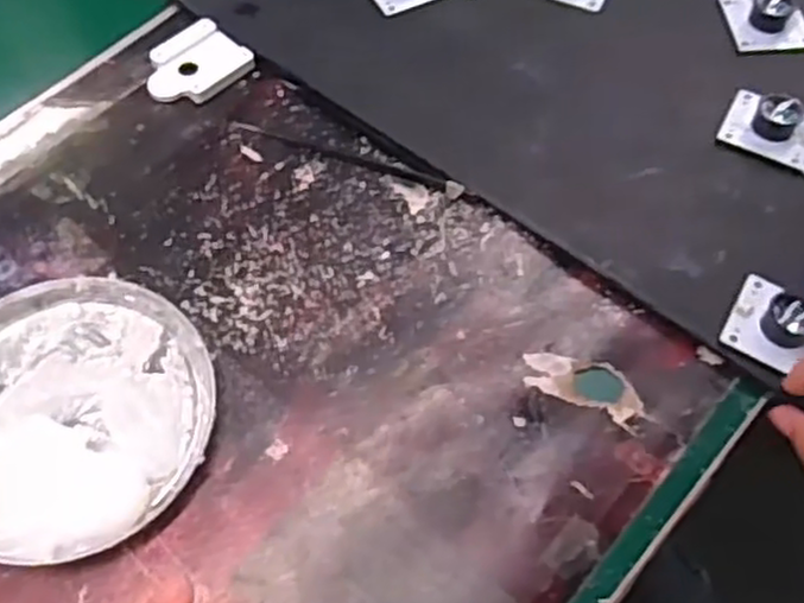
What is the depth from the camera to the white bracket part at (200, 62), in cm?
47.2
